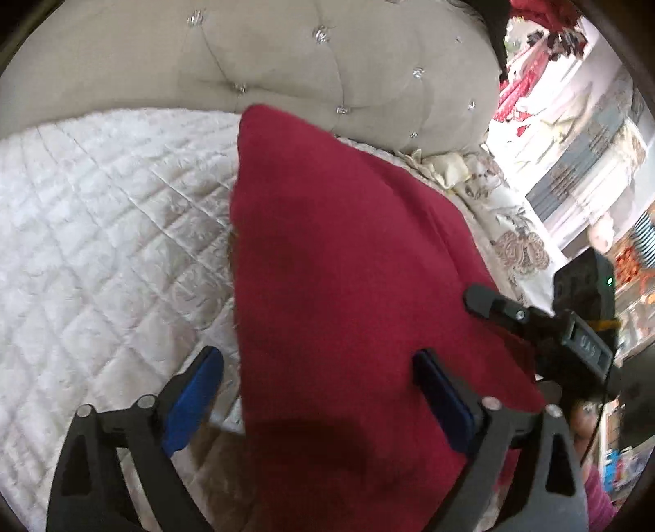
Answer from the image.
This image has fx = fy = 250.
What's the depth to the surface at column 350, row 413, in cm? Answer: 9.3 centimetres, roughly.
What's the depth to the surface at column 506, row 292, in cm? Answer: 34.6 centimetres, roughly.
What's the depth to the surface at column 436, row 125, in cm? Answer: 36.2 centimetres, roughly.
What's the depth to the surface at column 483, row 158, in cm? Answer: 48.0 centimetres, roughly.
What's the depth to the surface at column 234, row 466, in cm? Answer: 9.3 centimetres, roughly.
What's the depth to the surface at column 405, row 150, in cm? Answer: 40.9 centimetres, roughly.
